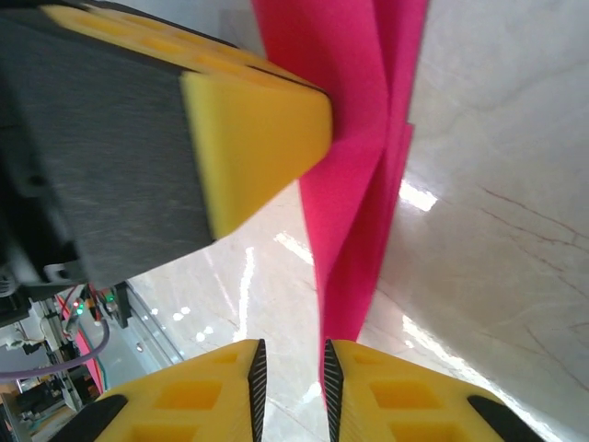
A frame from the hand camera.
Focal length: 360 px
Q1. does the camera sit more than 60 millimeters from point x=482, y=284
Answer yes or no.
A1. Yes.

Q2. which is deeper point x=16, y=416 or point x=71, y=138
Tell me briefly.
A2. Between point x=16, y=416 and point x=71, y=138, the more distant from the lens is point x=16, y=416.

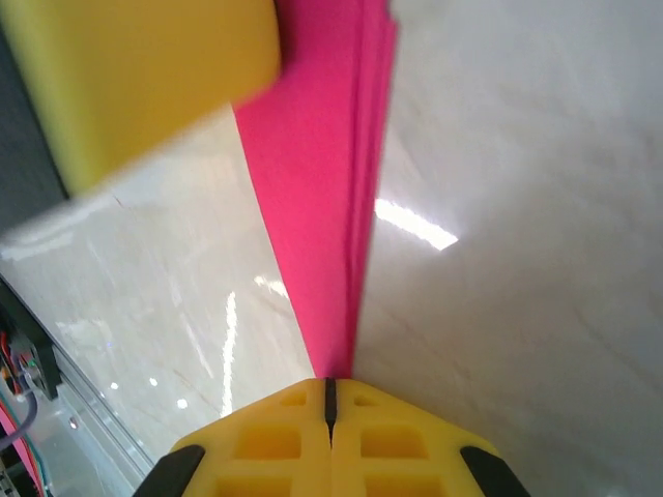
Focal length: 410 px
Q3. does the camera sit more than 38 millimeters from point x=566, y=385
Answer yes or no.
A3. Yes.

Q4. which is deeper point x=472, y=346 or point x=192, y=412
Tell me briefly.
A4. Between point x=472, y=346 and point x=192, y=412, the more distant from the lens is point x=192, y=412.

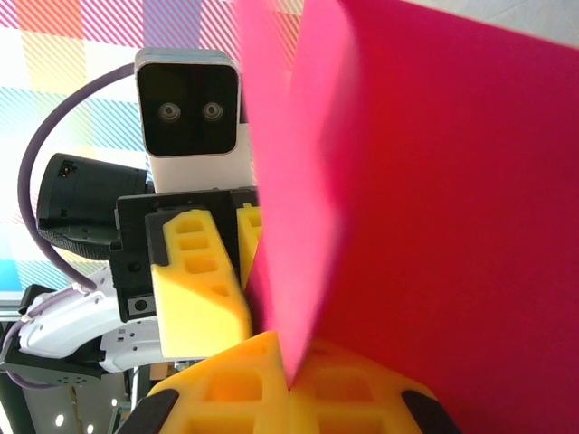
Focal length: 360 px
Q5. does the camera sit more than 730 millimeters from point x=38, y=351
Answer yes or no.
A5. No.

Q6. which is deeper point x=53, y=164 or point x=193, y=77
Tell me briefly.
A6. Between point x=53, y=164 and point x=193, y=77, the more distant from the lens is point x=53, y=164.

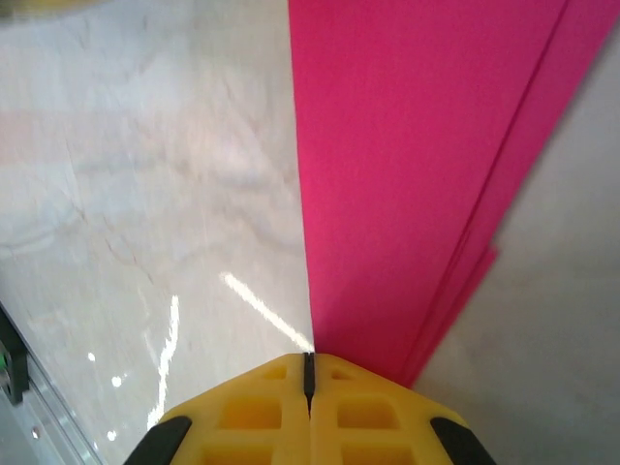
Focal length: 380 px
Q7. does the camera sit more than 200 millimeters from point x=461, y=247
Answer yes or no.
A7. No.

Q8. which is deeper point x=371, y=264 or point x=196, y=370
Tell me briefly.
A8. Between point x=371, y=264 and point x=196, y=370, the more distant from the lens is point x=196, y=370.

